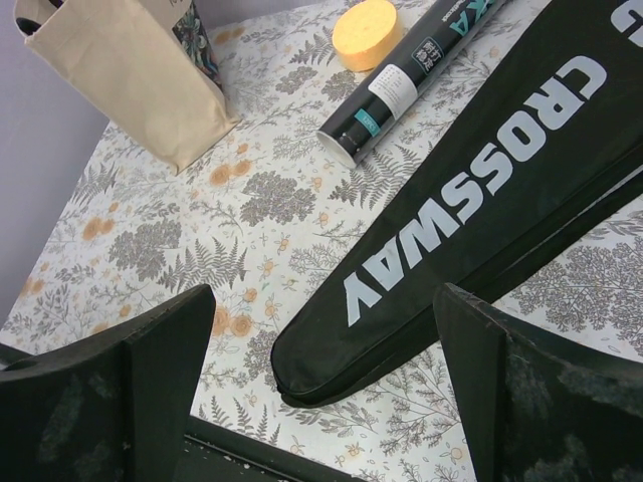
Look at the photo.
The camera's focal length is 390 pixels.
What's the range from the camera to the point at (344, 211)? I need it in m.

0.496m

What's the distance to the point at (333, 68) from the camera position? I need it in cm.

61.5cm

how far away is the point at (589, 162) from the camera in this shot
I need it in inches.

14.6in

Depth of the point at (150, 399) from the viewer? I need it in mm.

98mm

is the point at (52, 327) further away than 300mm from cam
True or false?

true

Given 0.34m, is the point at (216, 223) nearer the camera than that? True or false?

false

